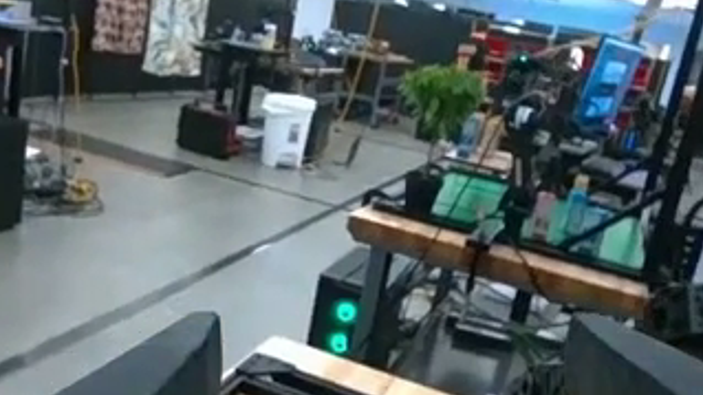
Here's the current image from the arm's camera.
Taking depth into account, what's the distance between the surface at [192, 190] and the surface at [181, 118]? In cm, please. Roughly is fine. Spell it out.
one hundred seventeen centimetres

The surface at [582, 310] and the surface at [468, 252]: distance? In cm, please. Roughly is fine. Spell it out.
thirty-one centimetres

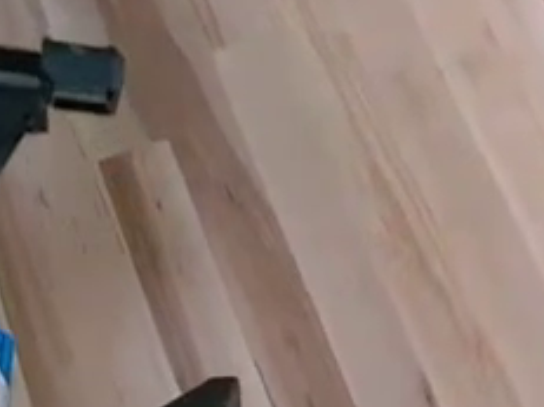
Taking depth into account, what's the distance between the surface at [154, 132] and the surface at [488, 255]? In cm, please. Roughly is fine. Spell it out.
twenty-two centimetres

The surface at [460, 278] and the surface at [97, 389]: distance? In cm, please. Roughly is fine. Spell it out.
twenty-two centimetres

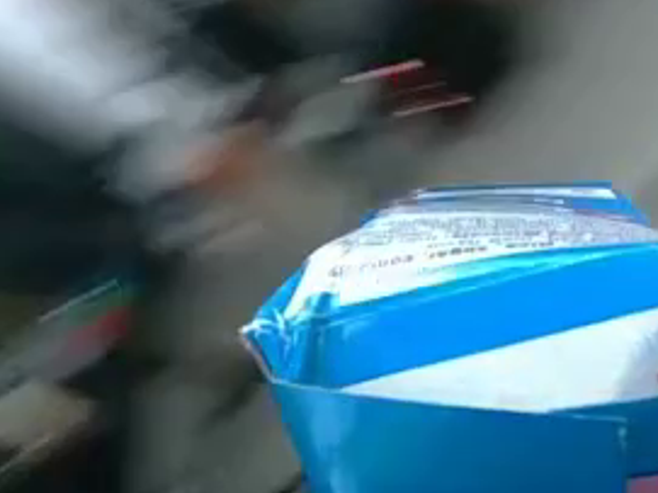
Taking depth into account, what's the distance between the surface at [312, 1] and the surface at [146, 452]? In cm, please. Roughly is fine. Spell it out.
one hundred fifty-seven centimetres

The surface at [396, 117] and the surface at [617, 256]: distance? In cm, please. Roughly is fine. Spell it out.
two hundred sixty-six centimetres

